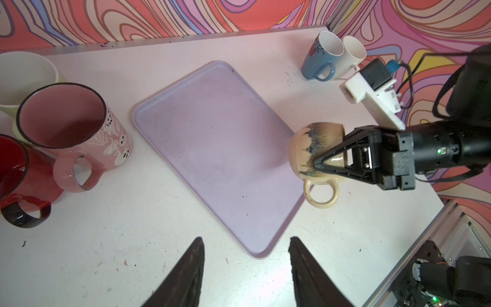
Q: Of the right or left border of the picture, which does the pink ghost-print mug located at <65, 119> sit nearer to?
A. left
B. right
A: A. left
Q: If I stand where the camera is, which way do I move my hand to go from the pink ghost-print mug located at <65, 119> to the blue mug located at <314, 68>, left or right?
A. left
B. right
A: B. right
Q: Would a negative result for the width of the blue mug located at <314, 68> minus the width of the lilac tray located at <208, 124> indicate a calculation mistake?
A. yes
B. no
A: B. no
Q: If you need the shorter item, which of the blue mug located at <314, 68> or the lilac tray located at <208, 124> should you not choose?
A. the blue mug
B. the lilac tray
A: B. the lilac tray
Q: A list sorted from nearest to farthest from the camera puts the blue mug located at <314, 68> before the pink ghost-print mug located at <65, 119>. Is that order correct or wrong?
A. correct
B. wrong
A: B. wrong
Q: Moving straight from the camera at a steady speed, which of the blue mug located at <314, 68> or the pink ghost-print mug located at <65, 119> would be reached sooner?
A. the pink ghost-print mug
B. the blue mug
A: A. the pink ghost-print mug
